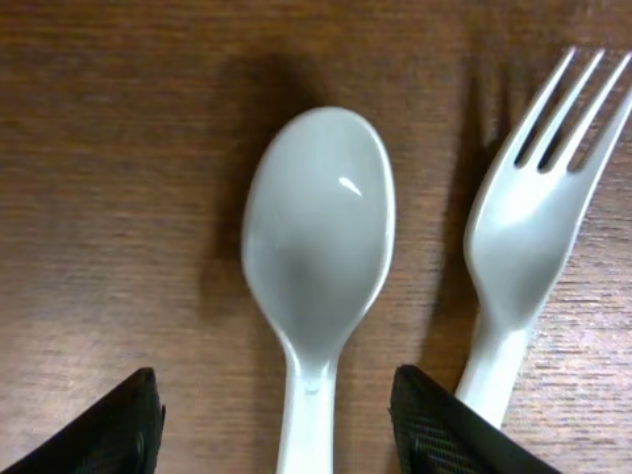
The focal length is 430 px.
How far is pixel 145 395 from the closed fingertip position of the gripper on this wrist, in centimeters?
2.8

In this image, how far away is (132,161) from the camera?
0.306ft

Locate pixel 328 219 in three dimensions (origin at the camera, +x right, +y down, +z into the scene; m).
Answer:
(0.002, -0.004, 0.090)

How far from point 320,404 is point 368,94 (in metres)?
0.076

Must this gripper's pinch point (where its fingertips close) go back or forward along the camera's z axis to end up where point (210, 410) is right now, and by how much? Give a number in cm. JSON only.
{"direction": "forward", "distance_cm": 2.4}

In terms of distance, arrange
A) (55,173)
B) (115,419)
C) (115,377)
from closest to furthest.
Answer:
1. (115,419)
2. (55,173)
3. (115,377)

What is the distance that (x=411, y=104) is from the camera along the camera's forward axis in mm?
94

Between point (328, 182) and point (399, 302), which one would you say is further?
point (399, 302)

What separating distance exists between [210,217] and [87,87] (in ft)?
0.125

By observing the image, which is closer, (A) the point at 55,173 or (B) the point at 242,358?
(A) the point at 55,173

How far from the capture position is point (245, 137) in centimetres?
9.4

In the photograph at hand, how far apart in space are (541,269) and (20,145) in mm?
123

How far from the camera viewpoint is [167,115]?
0.091 meters

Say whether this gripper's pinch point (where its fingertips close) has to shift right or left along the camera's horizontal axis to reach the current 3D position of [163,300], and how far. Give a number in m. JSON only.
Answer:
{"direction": "left", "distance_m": 0.030}

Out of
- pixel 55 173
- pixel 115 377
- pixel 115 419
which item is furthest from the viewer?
pixel 115 377

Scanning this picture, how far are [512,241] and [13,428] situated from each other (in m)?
0.145

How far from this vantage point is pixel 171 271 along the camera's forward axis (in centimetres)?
10.4

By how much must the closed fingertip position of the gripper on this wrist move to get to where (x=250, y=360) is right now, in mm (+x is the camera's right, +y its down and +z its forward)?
(-9, -1, 19)

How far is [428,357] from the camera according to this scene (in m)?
0.118

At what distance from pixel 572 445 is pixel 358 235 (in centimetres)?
10.0

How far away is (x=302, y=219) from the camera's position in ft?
0.292

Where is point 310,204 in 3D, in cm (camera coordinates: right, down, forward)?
(-0.1, -0.7, 8.8)

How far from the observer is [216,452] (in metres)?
0.125

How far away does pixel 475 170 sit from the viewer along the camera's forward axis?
0.100 m

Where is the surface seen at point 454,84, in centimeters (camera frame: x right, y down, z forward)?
(2.9, -3.2, 9.3)

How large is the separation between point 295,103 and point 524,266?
0.065 m

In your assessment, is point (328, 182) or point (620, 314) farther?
point (620, 314)
